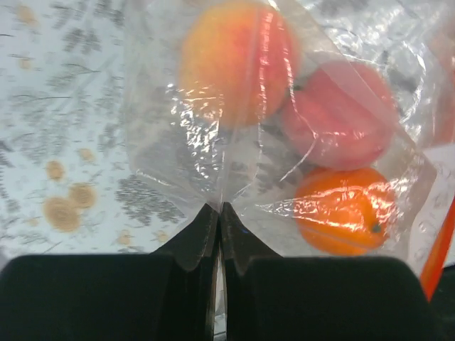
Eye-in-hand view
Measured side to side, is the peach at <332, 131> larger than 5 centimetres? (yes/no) Yes.
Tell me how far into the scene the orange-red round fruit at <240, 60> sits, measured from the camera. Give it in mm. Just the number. 222
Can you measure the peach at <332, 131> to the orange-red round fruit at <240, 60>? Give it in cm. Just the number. 9.4
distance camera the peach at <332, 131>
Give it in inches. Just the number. 8.9
